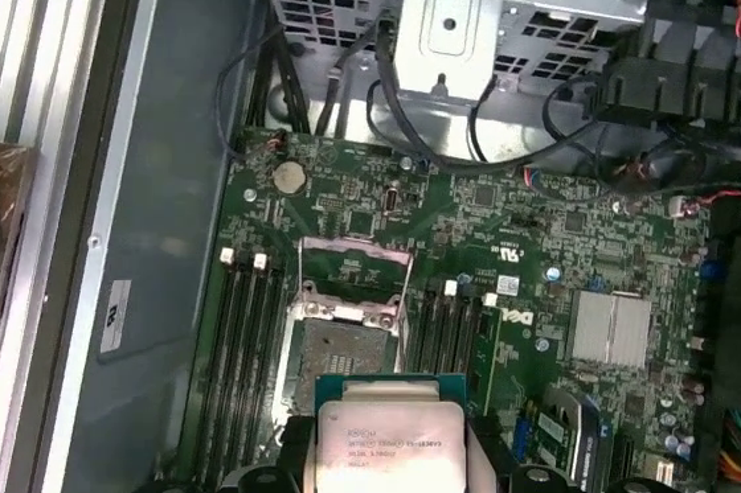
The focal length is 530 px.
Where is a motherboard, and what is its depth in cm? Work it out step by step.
Pixel: (363, 261)
Opposite edges: (204, 308), (695, 321)
Size in pixels = sqrt((695 - 204)^2 + (321 - 308)^2) = 491 px
Physical size ≈ 30.4 cm
Distance = focal length * physical size / size in pixels = 530 * 30.4 / 491 = 32.8 cm
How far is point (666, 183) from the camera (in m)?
0.33
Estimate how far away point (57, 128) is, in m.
0.36
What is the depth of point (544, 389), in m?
0.32
